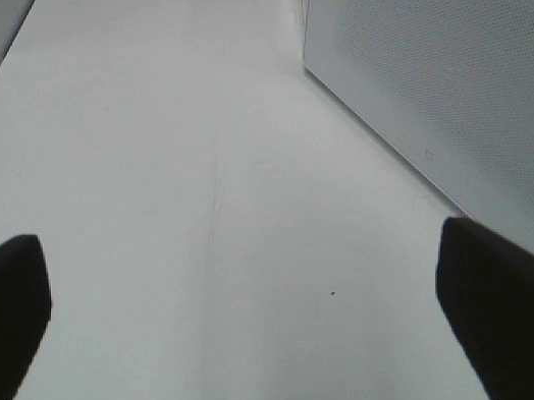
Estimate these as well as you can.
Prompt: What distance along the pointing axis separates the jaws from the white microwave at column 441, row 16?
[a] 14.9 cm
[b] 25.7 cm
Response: [b] 25.7 cm

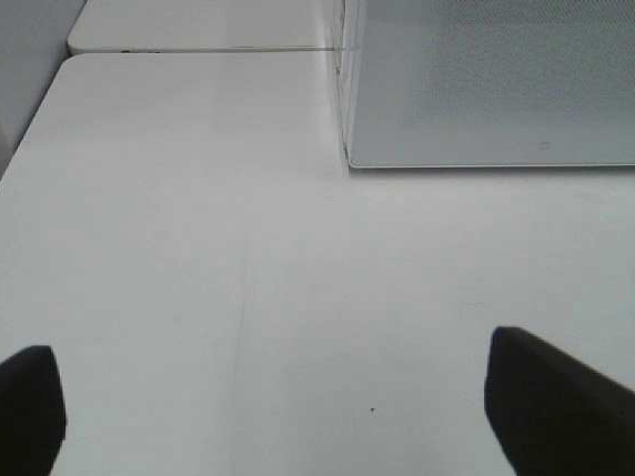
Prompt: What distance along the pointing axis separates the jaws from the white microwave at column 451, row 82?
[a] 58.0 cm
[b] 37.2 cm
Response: [b] 37.2 cm

